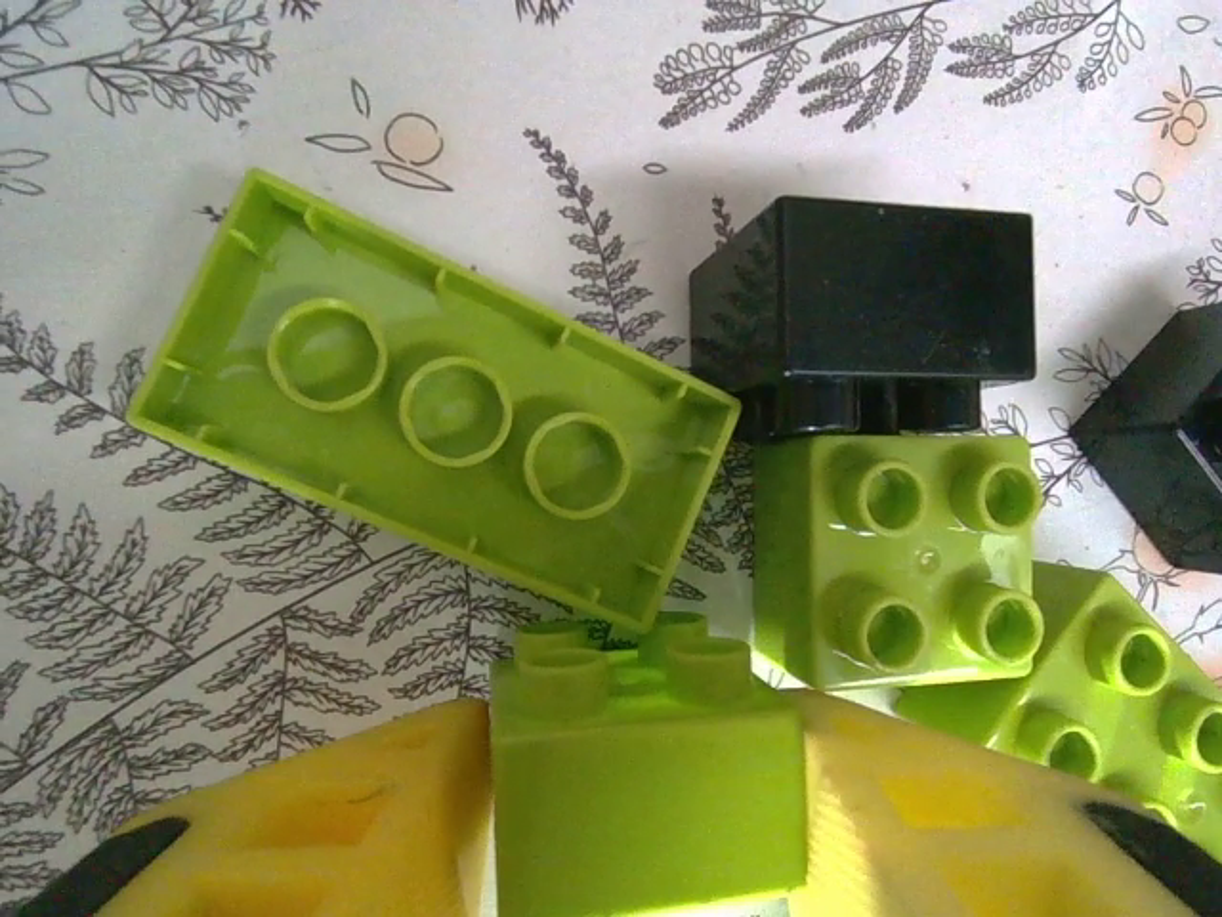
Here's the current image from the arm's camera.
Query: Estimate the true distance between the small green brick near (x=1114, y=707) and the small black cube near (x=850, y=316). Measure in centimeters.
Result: About 6.6 centimeters.
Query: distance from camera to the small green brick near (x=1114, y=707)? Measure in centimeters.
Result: About 9.9 centimeters.
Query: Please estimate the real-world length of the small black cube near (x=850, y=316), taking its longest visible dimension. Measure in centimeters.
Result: About 4.2 centimeters.
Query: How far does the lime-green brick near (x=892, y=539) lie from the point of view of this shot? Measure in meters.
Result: About 0.091 meters.
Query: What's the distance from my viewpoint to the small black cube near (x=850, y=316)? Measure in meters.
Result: About 0.081 meters.
